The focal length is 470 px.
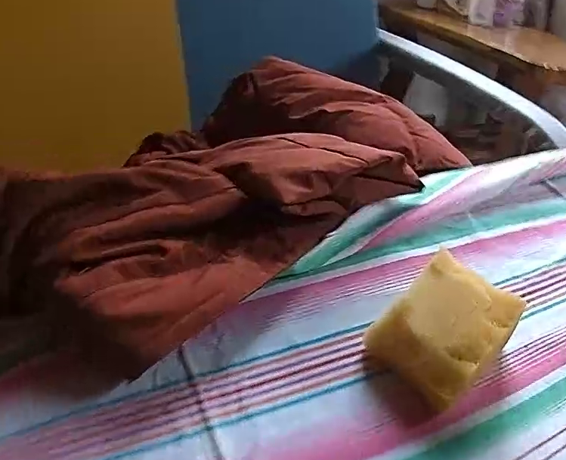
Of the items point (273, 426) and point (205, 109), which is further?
point (205, 109)

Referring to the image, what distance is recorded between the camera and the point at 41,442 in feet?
0.600

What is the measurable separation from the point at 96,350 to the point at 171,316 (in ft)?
0.135

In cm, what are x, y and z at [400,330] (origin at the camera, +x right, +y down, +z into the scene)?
(5.5, 4.6, 21.0)

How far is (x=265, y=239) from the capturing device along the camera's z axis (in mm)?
274

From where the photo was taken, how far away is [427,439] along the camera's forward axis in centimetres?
18.8

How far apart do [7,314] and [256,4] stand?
0.676 meters

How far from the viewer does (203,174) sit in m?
0.282

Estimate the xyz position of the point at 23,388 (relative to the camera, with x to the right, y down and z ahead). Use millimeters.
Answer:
(-138, 75, 208)

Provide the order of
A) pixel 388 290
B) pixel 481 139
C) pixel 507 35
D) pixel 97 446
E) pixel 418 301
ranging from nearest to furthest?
pixel 97 446
pixel 418 301
pixel 388 290
pixel 507 35
pixel 481 139

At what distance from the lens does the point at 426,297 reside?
21.9 centimetres

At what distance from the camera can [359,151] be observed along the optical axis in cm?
31.3

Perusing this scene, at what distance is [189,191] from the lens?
0.264 metres

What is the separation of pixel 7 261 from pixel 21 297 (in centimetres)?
2.1

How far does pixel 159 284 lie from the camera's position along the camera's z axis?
0.223 m

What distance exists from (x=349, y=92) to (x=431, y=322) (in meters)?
0.397

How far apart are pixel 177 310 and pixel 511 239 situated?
24.2cm

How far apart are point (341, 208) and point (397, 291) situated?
64mm

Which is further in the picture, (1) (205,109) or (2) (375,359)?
(1) (205,109)

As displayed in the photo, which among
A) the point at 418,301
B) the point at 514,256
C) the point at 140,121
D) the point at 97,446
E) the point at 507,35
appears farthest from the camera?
the point at 507,35

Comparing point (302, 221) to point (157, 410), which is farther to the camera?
point (302, 221)

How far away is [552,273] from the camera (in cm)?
28.9

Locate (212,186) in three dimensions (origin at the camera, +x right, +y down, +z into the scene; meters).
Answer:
(-0.041, -0.026, 0.273)
